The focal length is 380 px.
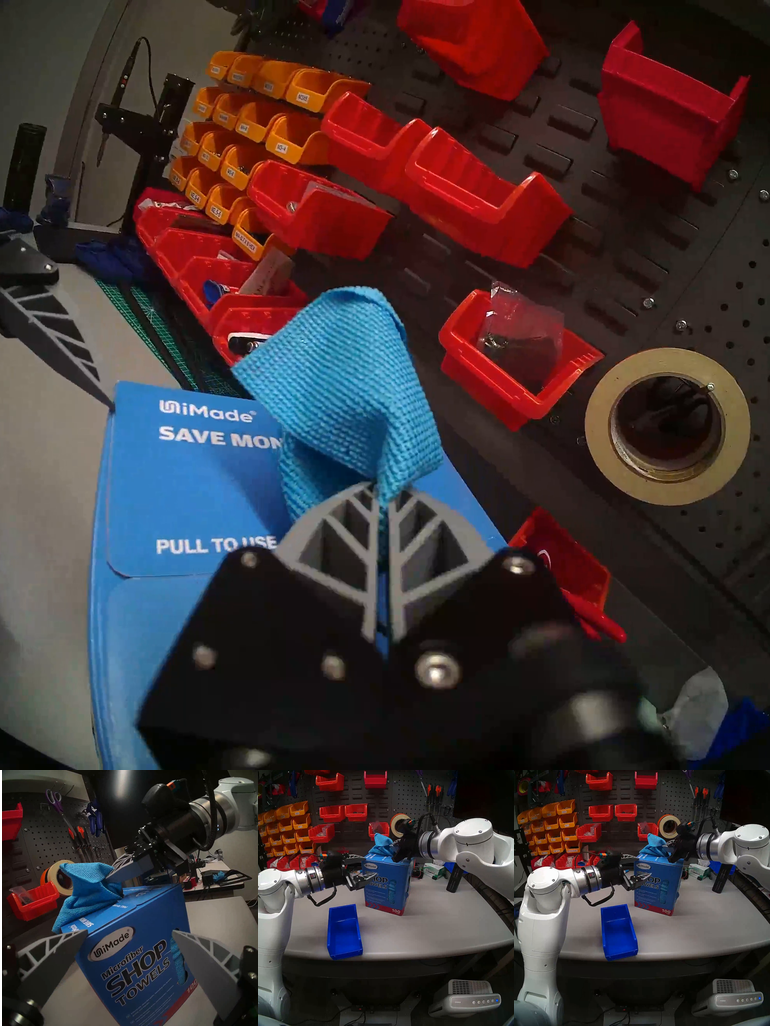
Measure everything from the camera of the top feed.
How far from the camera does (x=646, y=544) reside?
0.36 m

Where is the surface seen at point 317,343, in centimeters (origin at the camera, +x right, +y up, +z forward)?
(-2.2, 1.4, 12.6)

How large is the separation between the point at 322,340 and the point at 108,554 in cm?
9.1

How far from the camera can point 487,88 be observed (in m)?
0.37

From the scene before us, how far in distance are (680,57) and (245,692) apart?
1.822 ft

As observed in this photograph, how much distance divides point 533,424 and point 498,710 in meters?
0.41

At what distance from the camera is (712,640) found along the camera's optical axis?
0.32 m

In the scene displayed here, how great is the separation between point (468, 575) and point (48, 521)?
387 mm

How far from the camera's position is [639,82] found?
21.7 cm

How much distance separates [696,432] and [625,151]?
0.28m

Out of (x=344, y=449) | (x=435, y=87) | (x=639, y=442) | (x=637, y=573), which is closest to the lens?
(x=344, y=449)

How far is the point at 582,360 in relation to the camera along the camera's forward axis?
0.31m

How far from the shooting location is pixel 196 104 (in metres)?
0.65

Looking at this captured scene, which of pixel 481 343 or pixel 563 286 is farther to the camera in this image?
pixel 563 286

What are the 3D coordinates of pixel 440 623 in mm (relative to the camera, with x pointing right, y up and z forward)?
(10, -42, 63)

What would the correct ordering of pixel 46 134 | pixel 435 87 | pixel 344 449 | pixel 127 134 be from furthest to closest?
pixel 46 134 > pixel 127 134 > pixel 435 87 > pixel 344 449

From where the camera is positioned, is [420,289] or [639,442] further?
[420,289]

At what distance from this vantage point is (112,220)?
149.9cm

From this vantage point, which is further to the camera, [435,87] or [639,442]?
[435,87]

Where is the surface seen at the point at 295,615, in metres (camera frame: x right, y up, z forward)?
(-0.016, -0.040, 0.062)

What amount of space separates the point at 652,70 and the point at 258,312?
46.4 cm

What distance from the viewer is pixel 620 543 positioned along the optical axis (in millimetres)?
378

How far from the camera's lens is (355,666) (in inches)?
2.04
